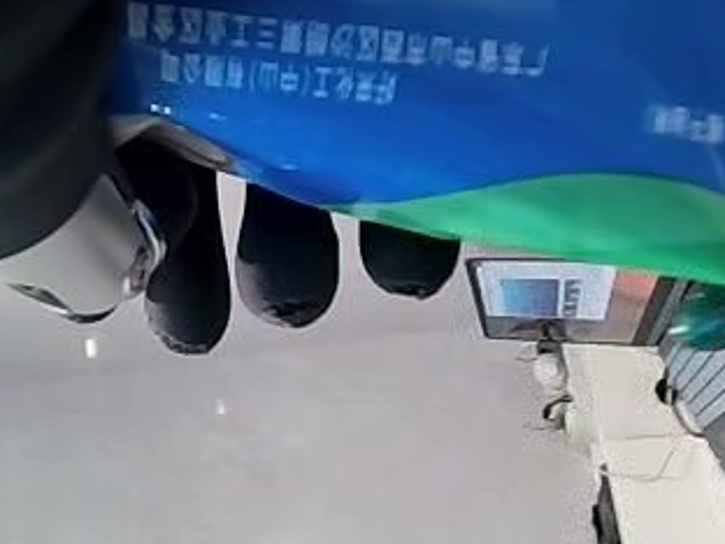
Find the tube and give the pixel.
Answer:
(565, 89)

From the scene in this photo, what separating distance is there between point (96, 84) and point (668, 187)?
0.220 ft

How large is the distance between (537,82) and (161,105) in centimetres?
4.5

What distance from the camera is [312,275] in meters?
0.126

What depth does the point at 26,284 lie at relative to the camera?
99 millimetres

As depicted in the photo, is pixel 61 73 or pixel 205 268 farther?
pixel 205 268

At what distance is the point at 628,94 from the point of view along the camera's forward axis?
90mm

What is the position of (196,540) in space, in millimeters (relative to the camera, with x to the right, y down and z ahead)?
(-318, 518, 1387)

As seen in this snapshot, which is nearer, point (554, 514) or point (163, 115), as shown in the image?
point (163, 115)

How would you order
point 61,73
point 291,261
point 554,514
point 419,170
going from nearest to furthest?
point 61,73 < point 419,170 < point 291,261 < point 554,514

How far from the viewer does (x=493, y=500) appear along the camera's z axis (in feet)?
4.373

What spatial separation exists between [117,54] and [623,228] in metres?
0.064

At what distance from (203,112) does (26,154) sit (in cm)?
2.4

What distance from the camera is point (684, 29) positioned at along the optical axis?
0.088 meters

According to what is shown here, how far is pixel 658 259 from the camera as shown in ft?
0.322

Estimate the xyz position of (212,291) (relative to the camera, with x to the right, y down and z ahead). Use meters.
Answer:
(-0.027, 0.004, 0.131)

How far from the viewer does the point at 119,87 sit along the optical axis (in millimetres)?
88

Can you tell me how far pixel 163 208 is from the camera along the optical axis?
112 millimetres
